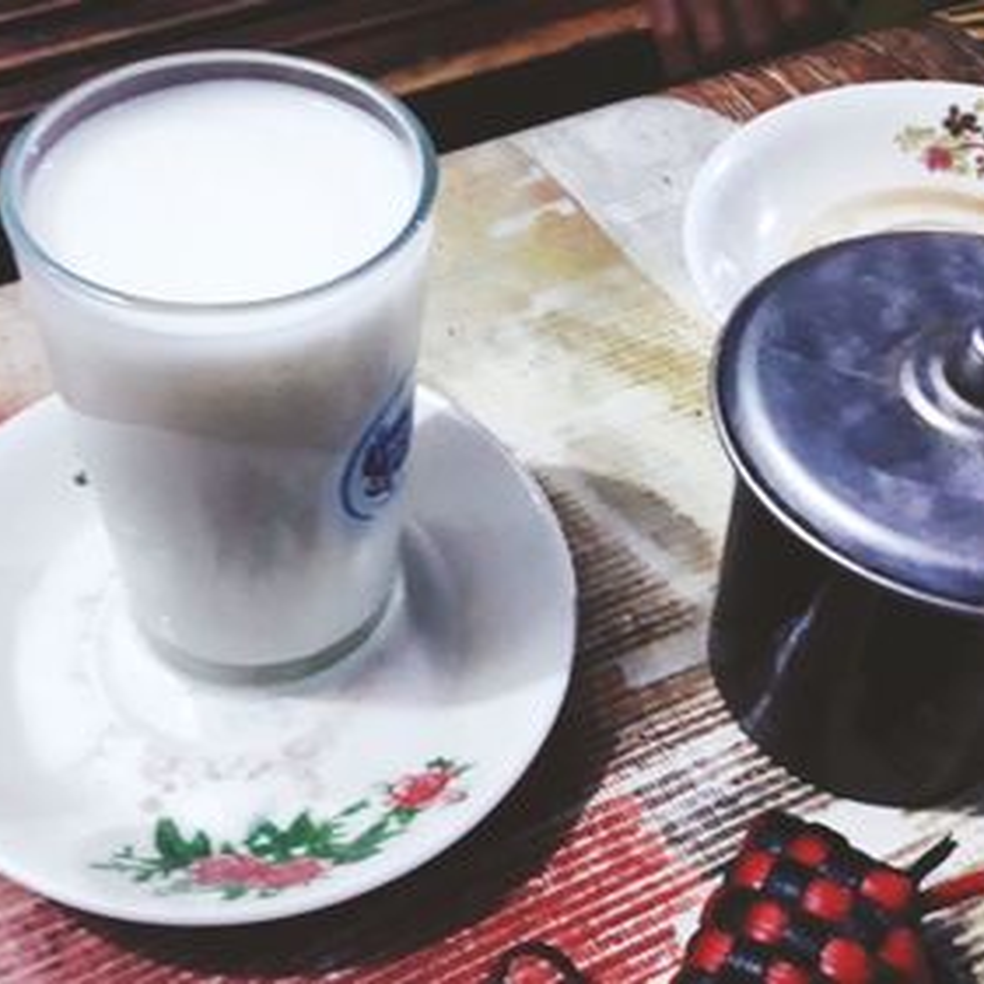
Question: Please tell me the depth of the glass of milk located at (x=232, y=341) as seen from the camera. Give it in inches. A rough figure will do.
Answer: 17in

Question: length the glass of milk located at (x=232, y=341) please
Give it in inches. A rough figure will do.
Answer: 5in

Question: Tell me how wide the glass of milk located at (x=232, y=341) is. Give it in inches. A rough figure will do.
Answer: 3in

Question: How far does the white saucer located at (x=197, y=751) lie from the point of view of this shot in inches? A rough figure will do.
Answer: 19in

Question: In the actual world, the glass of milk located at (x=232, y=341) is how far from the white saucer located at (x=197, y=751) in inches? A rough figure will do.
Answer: 4in

